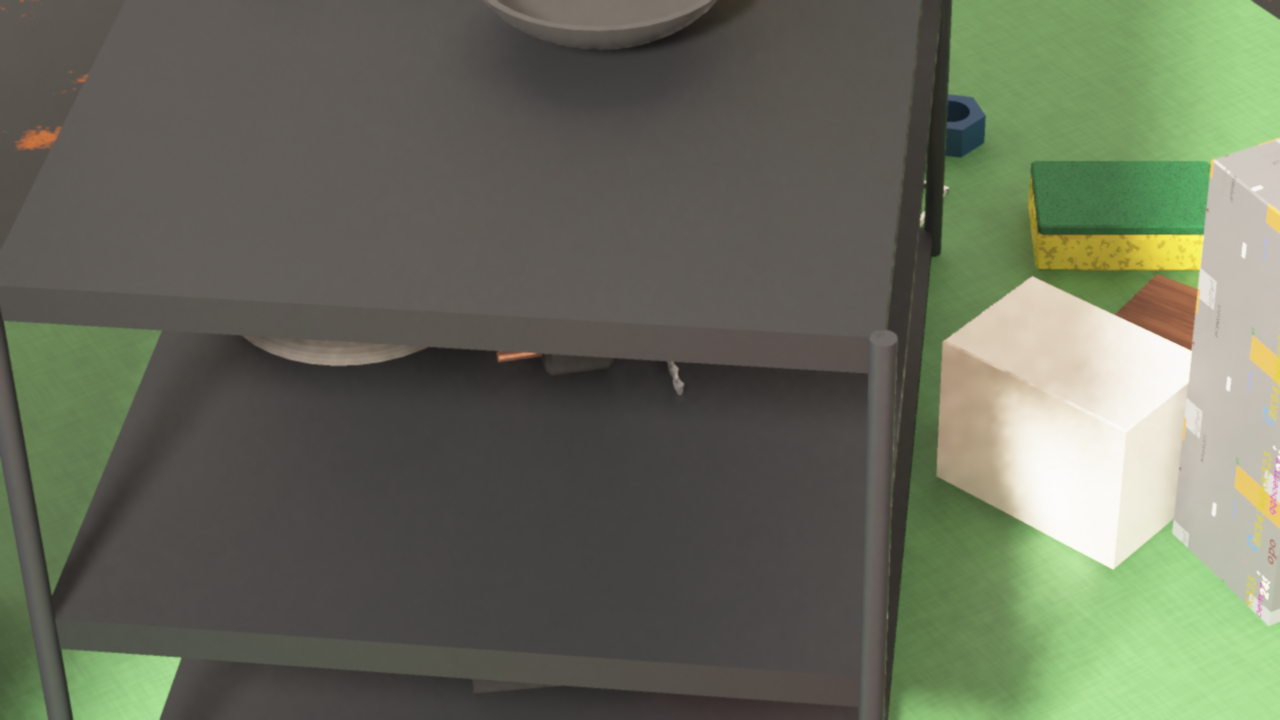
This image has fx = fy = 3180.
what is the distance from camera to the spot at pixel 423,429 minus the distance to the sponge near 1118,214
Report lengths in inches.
-13.2
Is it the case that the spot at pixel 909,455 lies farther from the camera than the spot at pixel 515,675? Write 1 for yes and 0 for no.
1
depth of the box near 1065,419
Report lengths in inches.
52.8
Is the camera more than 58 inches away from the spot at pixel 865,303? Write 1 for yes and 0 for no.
0
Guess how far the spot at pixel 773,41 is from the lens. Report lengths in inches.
44.9
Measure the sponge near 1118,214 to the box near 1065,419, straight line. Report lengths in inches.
8.6
